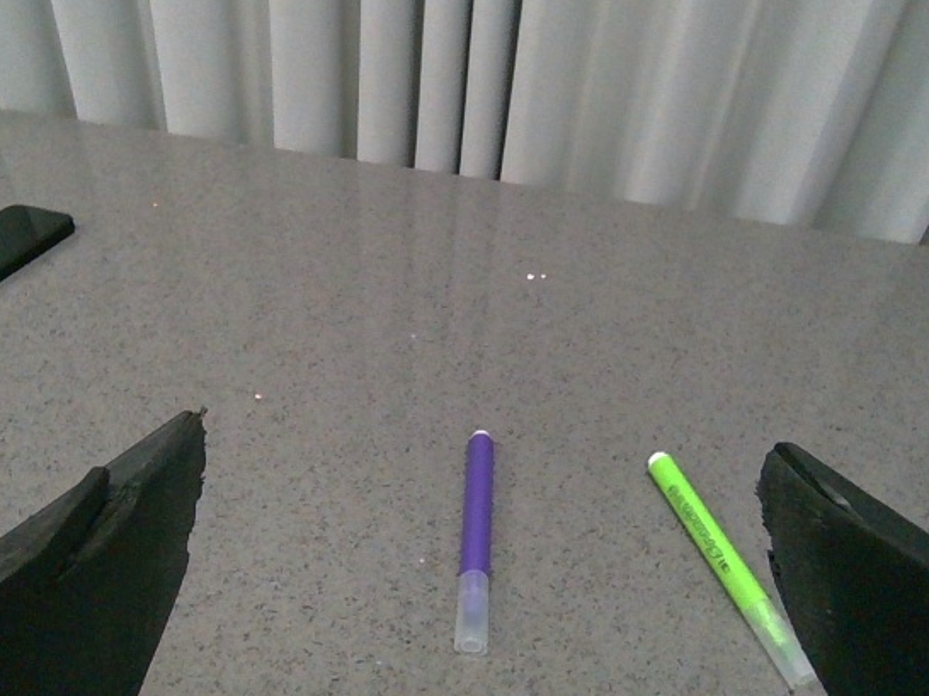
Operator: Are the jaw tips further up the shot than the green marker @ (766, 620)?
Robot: Yes
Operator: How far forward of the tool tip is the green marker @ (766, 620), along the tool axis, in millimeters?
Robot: 119 millimeters
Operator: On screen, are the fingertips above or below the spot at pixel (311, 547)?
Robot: Above
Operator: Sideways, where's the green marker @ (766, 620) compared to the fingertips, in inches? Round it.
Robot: Right: 6 inches
